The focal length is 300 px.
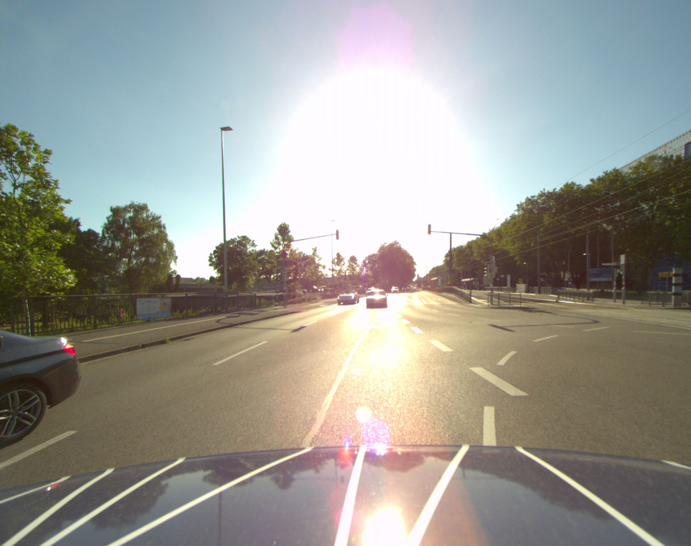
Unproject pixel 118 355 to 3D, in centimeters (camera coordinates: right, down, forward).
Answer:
(-592, 220, 818)

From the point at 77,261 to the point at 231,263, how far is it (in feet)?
97.3

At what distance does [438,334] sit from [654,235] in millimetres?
46958

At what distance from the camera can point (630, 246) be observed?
135 feet

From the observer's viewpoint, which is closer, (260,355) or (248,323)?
(260,355)

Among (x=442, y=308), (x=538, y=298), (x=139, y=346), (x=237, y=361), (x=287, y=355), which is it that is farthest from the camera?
(x=538, y=298)

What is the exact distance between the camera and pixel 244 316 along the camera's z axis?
17.9 meters

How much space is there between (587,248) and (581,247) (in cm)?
159

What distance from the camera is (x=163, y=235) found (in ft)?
149

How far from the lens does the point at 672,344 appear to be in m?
7.47

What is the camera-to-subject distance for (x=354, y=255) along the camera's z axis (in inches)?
2783

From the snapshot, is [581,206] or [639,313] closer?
[639,313]

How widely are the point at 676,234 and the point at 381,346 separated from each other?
161 ft

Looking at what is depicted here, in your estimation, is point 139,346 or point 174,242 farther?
point 174,242

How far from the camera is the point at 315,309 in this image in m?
24.7

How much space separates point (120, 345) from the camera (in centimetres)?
945

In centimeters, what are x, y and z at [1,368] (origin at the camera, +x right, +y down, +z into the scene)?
(-366, 103, 340)

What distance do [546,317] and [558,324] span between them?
2629 mm

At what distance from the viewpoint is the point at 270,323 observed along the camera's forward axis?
1558cm

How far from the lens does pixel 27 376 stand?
364 centimetres

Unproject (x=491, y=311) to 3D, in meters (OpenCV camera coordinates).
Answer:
(9.41, 2.49, 18.74)

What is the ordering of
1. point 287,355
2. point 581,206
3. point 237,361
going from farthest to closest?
point 581,206
point 287,355
point 237,361

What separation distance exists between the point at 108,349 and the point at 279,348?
4.70 metres
